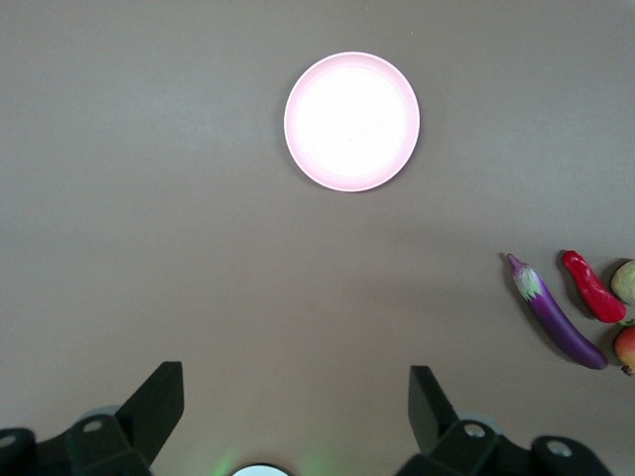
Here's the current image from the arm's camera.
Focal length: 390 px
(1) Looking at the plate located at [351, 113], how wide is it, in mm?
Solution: Something like 198mm.
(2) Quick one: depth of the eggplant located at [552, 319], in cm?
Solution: Estimated at 60.2cm.
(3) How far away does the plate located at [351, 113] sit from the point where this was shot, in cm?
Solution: The depth is 57.8cm.
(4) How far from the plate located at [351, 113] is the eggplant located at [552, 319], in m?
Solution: About 0.450m, straight-line.
